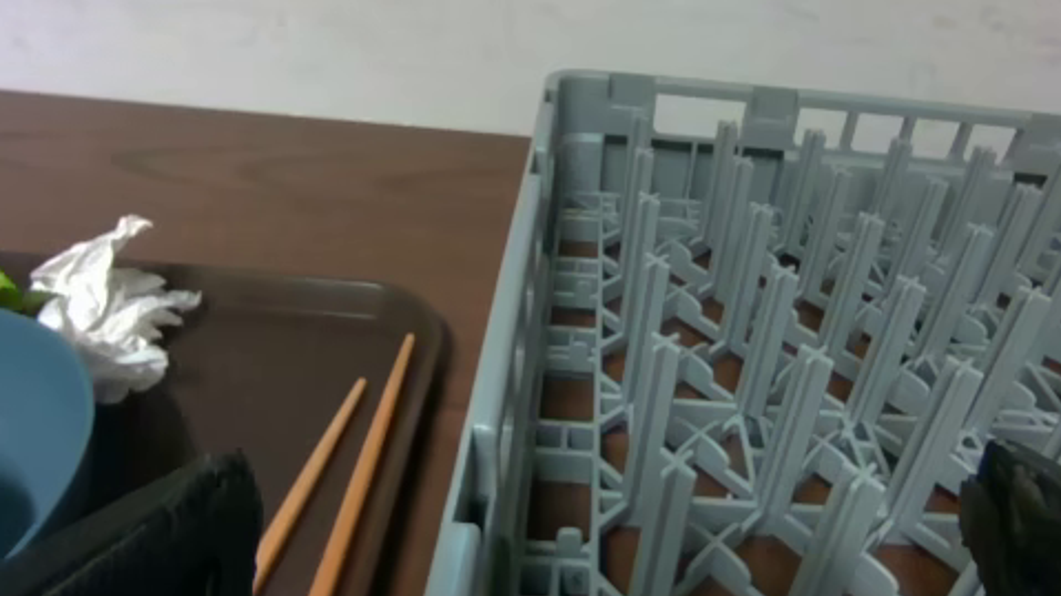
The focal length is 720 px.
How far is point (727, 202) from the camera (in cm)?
44.4
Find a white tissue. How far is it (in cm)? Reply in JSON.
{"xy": [111, 306], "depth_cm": 33.1}
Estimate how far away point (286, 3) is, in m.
0.561
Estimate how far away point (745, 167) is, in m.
0.462
